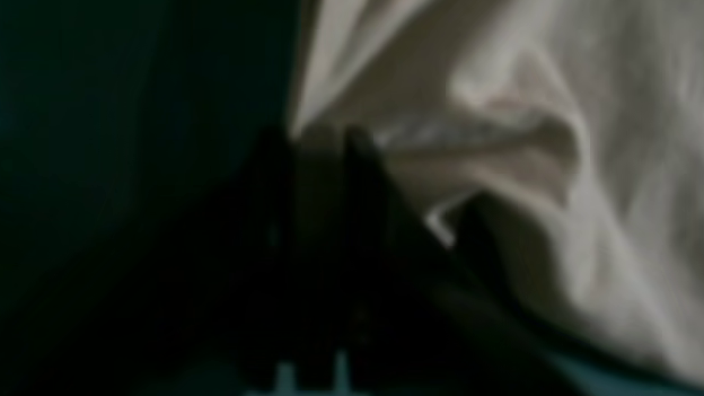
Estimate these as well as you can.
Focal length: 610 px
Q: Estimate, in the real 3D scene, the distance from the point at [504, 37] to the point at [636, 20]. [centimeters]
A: 3.8 centimeters
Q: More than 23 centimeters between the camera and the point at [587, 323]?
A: No
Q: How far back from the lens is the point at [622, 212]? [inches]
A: 5.8 inches
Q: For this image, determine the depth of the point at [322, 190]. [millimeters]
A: 102 millimeters
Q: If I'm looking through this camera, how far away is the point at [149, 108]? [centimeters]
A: 10.1 centimeters
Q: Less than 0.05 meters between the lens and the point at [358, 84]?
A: No
